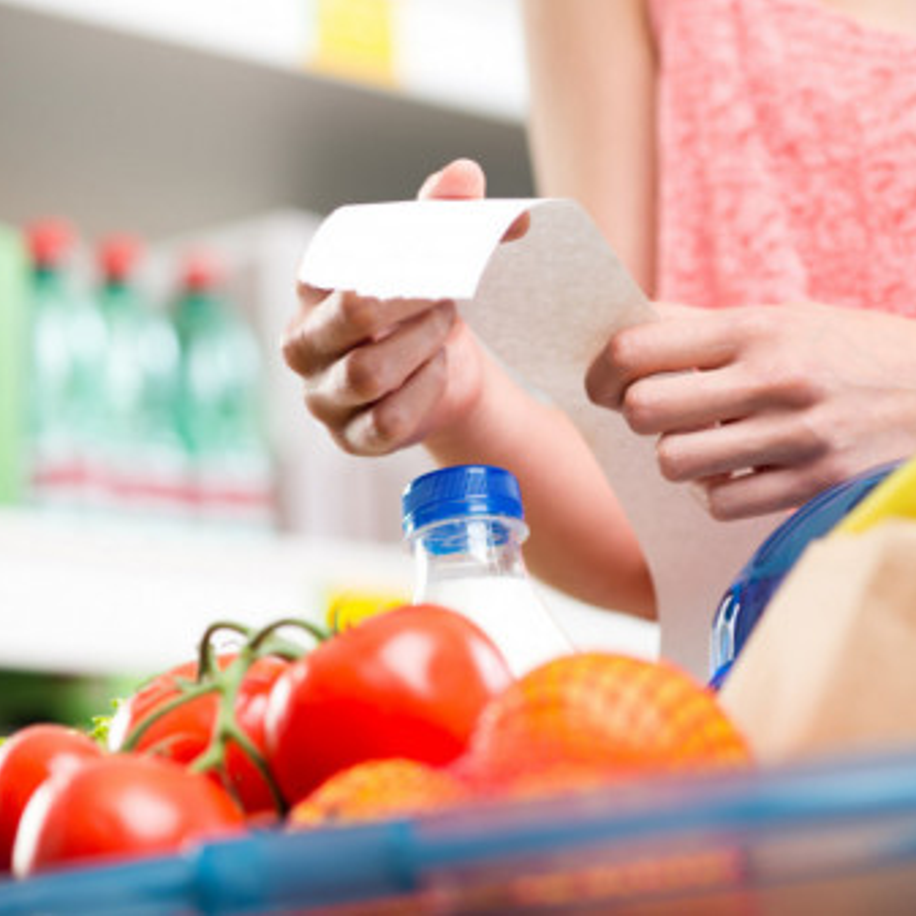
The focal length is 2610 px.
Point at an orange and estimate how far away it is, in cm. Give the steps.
Position in the image: (599, 724)
Opposite edges: (474, 735), (727, 716)
Apparent size = √((727 - 474)² + (735 - 716)²) = 254 px
Actual size ≈ 6.9 cm
Distance from the camera = focal length · actual size / apparent size = 2610 · 6.9 / 254 = 70.9 cm
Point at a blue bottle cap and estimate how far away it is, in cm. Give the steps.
Position in the image: (460, 496)
Opposite edges: (400, 504), (517, 487)
Apparent size = √((517 - 400)² + (504 - 487)²) = 118 px
Actual size ≈ 4.2 cm
Distance from the camera = focal length · actual size / apparent size = 2610 · 4.2 / 118 = 92.9 cm
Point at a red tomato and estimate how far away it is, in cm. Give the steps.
Position in the image: (381, 697)
Opposite edges: (267, 748), (493, 645)
Apparent size = √((493 - 267)² + (748 - 645)²) = 248 px
Actual size ≈ 7.5 cm
Distance from the camera = focal length · actual size / apparent size = 2610 · 7.5 / 248 = 78.9 cm
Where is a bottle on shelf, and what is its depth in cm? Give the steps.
Position in the image: (61, 373)
Opposite edges: (55, 218), (63, 512)
Apparent size = √((63 - 55)² + (512 - 218)²) = 294 px
Actual size ≈ 26.7 cm
Distance from the camera = focal length · actual size / apparent size = 2610 · 26.7 / 294 = 237.0 cm
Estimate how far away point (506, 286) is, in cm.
106.2
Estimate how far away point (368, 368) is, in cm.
112.2
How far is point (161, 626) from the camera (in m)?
2.32
